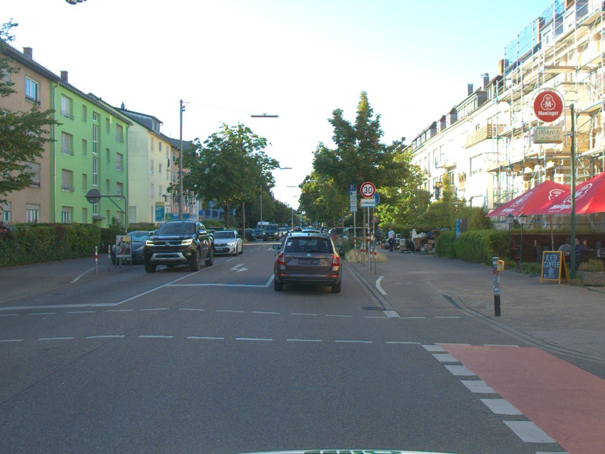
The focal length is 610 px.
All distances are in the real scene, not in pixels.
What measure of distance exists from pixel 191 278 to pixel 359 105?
42.8 ft

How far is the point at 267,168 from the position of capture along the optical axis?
5766 cm

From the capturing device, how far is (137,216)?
239 feet

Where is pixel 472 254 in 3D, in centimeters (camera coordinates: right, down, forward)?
(703, 109, 2506)

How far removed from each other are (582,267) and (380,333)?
958 cm

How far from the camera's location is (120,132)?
204 ft

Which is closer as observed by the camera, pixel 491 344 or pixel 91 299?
pixel 491 344

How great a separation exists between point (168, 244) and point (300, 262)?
355 inches

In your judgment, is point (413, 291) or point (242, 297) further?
point (413, 291)

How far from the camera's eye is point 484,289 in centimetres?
1527

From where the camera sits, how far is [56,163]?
4570 cm

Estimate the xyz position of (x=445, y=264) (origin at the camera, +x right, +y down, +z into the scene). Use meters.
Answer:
(5.85, 1.46, 24.70)

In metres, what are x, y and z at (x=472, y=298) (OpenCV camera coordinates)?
(3.80, 1.53, 13.56)

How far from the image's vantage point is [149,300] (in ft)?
43.9

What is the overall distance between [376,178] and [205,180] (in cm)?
2812

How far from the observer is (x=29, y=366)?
681 centimetres

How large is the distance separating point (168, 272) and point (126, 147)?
4458 centimetres

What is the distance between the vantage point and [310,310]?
12.2 meters

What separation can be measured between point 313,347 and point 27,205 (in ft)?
126

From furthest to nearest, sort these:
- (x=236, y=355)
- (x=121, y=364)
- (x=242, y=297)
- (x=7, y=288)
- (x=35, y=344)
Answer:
(x=7, y=288), (x=242, y=297), (x=35, y=344), (x=236, y=355), (x=121, y=364)

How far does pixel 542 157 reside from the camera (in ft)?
96.7

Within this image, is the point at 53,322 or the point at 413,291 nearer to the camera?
the point at 53,322

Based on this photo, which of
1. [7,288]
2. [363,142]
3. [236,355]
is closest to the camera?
[236,355]
